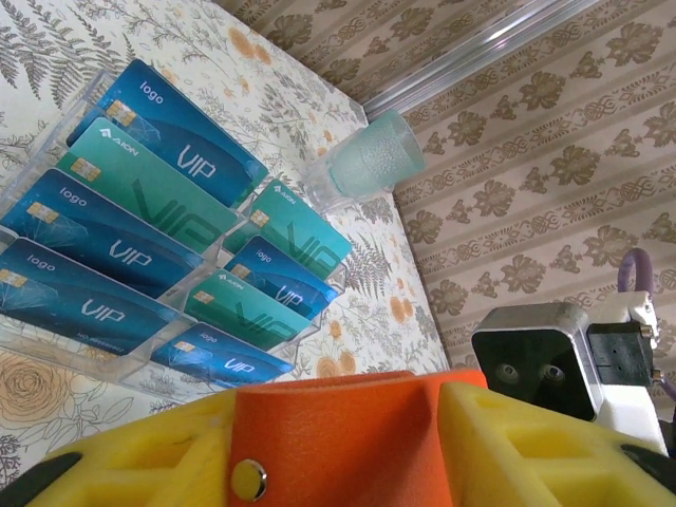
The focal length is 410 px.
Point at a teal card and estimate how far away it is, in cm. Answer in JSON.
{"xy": [107, 158], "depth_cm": 19.6}
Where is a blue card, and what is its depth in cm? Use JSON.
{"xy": [261, 264], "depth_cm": 26.5}
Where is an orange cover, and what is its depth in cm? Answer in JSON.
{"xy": [343, 440], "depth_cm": 7.7}
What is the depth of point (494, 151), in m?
0.73
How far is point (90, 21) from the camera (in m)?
0.32
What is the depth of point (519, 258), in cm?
70.0
